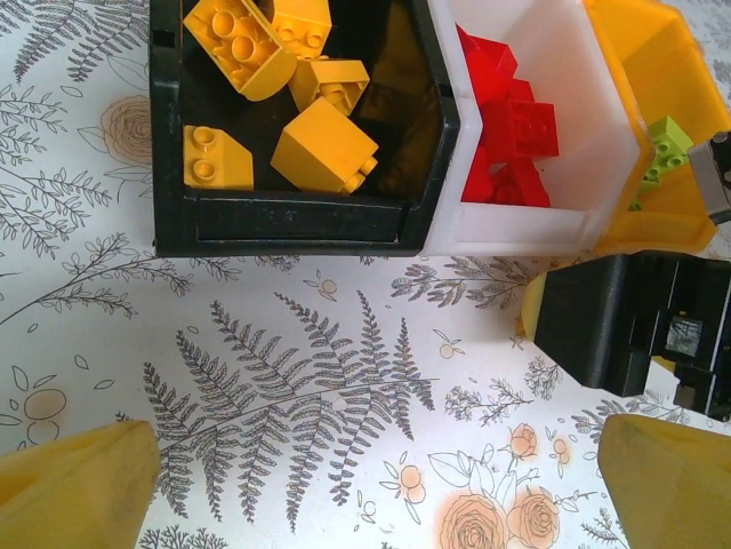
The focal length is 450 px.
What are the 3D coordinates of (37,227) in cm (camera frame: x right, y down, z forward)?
(-13.8, -2.0, 18.2)

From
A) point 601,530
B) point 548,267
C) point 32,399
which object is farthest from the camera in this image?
point 548,267

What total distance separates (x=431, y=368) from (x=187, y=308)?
0.407 ft

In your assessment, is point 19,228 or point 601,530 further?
point 601,530

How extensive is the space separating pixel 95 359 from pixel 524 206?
0.702 ft

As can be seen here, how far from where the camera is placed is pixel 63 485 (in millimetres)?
67

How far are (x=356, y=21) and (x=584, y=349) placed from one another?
0.22m

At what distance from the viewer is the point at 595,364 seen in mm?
191

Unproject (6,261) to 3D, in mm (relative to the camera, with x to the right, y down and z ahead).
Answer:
(-144, -5, 174)

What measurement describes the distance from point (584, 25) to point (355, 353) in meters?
0.24

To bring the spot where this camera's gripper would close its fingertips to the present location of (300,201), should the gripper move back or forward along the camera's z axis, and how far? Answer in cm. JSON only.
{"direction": "forward", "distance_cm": 9.1}

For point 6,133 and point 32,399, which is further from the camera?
point 6,133

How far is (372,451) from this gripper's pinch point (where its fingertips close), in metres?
0.12

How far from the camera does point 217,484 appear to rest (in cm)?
17.8

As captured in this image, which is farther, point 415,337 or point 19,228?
point 415,337

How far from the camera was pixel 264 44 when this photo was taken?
22.2 centimetres

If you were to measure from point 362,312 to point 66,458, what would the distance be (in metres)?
0.16

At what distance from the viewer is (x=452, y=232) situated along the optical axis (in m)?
0.22

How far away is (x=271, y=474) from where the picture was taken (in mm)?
187

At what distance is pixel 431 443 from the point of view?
0.22 metres

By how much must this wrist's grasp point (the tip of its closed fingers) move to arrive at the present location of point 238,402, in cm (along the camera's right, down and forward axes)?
(-5.8, 2.0, 9.8)

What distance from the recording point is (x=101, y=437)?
0.08 metres

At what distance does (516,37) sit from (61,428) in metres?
0.34

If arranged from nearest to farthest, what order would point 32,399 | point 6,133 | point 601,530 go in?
point 32,399, point 6,133, point 601,530

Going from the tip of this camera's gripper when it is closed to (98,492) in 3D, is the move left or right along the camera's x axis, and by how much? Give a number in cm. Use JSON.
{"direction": "left", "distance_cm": 4.8}

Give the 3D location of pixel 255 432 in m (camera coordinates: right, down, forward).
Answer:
(-0.049, 0.067, 0.190)

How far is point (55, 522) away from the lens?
0.07m
